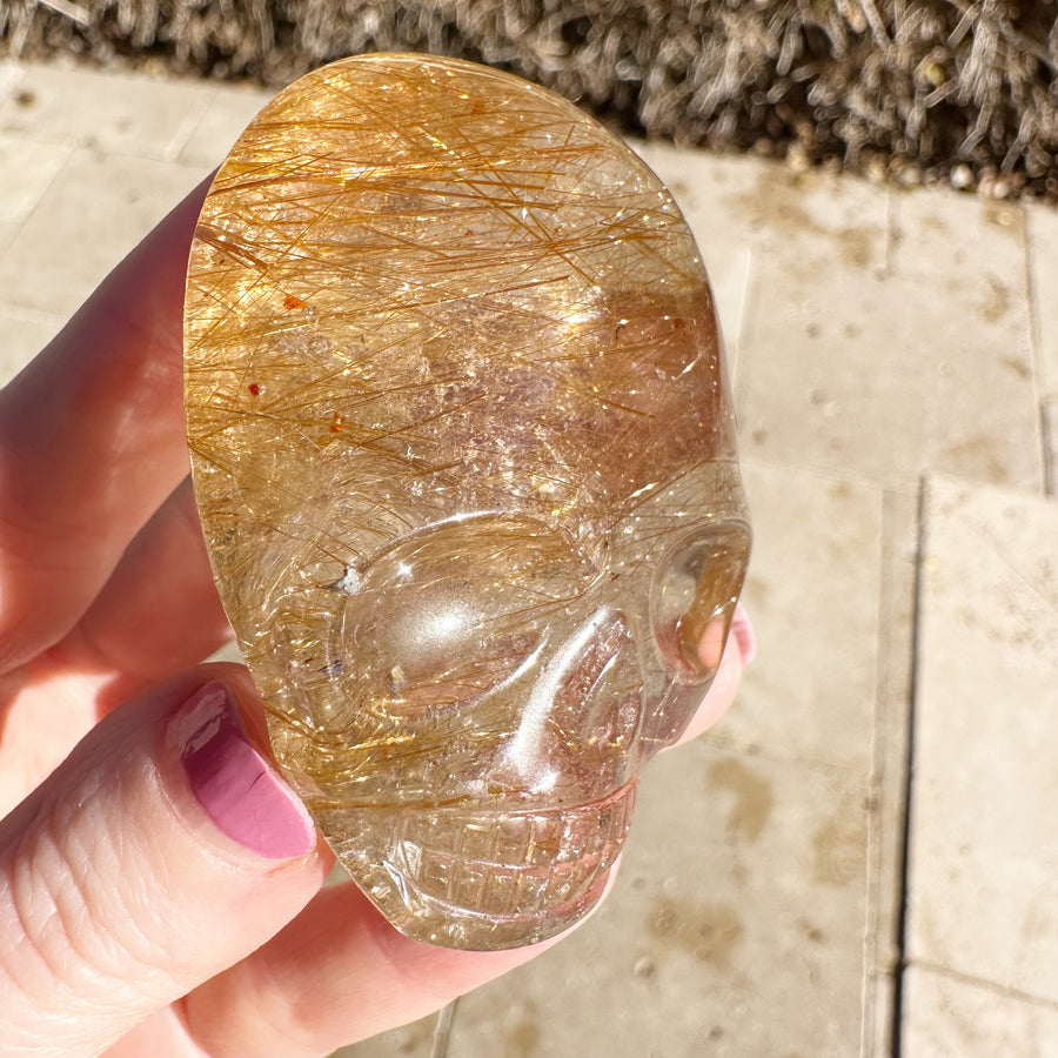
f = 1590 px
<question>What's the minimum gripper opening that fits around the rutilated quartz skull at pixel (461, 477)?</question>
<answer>42 mm.</answer>
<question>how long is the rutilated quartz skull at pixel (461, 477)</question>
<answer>70 mm.</answer>
